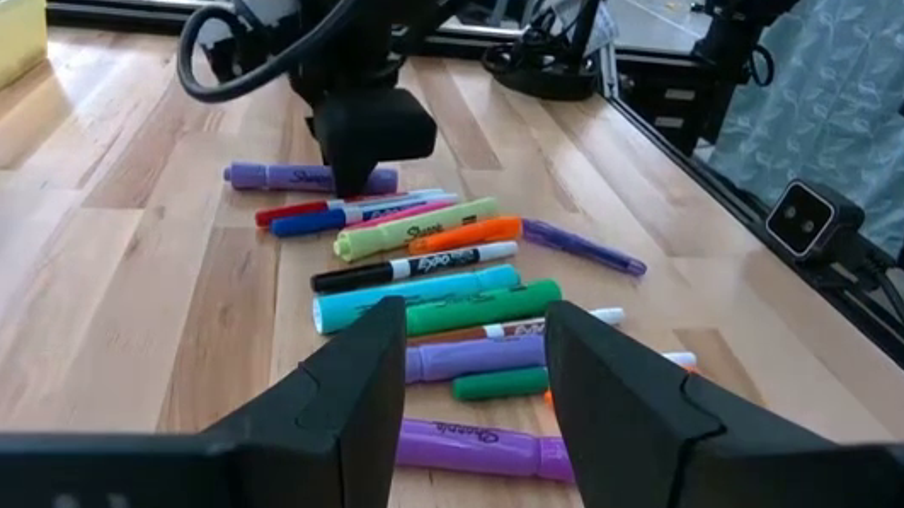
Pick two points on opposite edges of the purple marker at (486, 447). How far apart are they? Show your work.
Physical size ~ 1.8 cm
Opposite edges: (484, 473), (488, 427)
Size in the image = sqrt((488 - 484)**2 + (473 - 427)**2) = 46 px
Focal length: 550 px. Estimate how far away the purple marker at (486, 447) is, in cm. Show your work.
Depth = focal length * physical size / size in the image = 550 * 1.8 / 46 = 21.5 cm
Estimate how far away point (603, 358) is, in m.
0.080
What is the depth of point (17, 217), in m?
0.337
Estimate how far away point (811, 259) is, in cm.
39.5
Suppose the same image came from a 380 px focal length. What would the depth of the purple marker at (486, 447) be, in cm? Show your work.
Depth = focal length * physical size / size in the image = 380 * 1.8 / 46 = 14.9 cm
